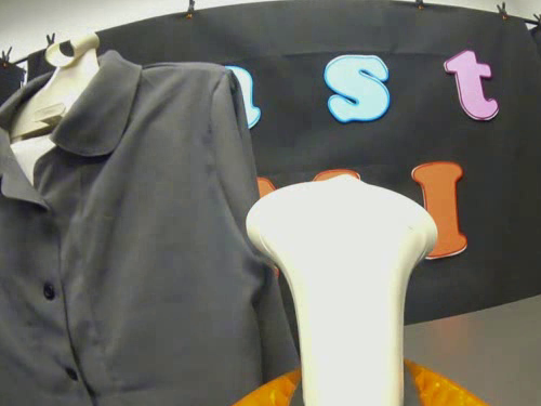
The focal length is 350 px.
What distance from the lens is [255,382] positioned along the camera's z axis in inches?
10.34

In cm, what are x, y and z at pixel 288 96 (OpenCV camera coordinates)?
(4.2, -37.3, 105.0)

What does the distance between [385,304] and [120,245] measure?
267mm

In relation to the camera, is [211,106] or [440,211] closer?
[211,106]

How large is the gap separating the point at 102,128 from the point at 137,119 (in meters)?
0.04

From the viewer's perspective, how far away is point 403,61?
1.07 m

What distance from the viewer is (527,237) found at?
3.225 feet

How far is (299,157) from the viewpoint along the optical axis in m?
1.02

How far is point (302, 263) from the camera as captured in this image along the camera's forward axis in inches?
5.12

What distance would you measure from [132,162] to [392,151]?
0.87m

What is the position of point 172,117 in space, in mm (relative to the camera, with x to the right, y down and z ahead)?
(-101, -97, 338)

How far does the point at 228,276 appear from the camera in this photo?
285mm

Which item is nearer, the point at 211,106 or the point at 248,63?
the point at 211,106

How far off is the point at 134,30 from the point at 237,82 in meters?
1.12

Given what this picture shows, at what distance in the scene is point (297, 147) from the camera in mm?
1023

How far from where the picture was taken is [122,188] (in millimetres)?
321

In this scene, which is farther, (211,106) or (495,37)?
(495,37)
